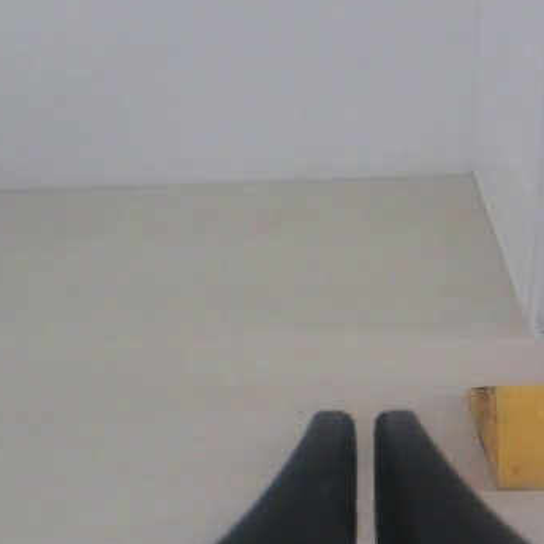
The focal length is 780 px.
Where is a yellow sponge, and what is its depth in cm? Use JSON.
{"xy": [522, 421], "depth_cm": 35.8}
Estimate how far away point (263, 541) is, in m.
0.077
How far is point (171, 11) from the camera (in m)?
0.619
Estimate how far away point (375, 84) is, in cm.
65.0
